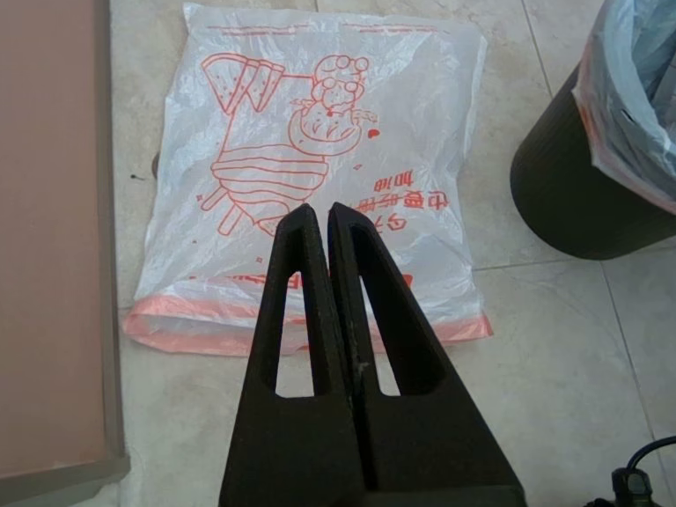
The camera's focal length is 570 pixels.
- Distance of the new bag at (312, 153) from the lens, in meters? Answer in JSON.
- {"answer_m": 0.72}
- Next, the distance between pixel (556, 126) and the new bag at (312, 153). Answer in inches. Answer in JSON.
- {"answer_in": 11}
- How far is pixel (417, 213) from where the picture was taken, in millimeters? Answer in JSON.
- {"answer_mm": 619}
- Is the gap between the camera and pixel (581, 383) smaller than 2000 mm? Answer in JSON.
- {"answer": true}
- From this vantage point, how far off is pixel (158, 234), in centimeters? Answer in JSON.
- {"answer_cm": 65}
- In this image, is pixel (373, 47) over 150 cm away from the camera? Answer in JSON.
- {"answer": false}
